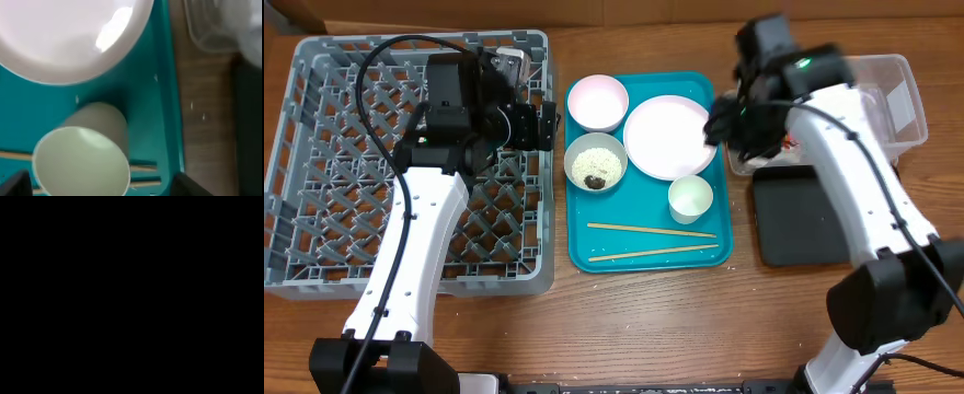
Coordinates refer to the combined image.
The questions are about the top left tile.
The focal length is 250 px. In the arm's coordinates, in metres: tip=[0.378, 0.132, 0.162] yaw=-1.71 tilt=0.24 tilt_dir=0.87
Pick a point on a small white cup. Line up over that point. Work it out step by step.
Small white cup: pixel (82, 165)
Where the gripper would land: (132, 82)
Offset right in the image ~ -0.037 m
Offset up in the image ~ -0.066 m
Image right, in the arm's axes = (cos(yaw), sin(yaw)) = (cos(-1.71), sin(-1.71)) = (-0.139, -0.990)
Image up, in the arm's axes = (-sin(yaw), cos(yaw)) = (0.990, -0.139)
Move = offset right * image right + offset up * image up = -0.037 * (-0.139, -0.990) + (-0.066) * (0.990, -0.139) = (-0.060, 0.046) m
Target = tip + move = (0.378, 0.132) + (-0.060, 0.046) = (0.318, 0.178) m
Distance to move = sqrt((-0.060)**2 + 0.046**2) = 0.076 m
Lined up before moving (within 0.02 m)? 0.076 >= 0.02, so no
